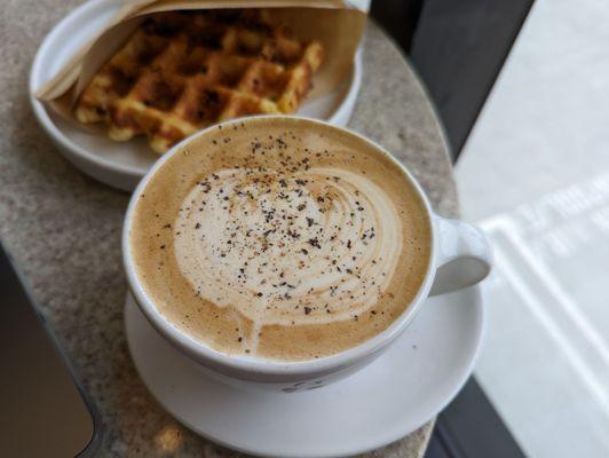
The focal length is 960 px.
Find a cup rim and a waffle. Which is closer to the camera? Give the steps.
Cup rim: pixel (273, 364), depth ≈ 31.1 cm
Waffle: pixel (198, 76), depth ≈ 47.4 cm
Compare the depths: 31.1 < 47.4
Answer: cup rim
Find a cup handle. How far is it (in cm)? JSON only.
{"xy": [459, 255], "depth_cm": 34.5}
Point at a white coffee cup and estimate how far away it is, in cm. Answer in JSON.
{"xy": [315, 373], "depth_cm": 31.4}
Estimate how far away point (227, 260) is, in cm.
33.7
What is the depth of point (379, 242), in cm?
34.7
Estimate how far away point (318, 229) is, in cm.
34.9
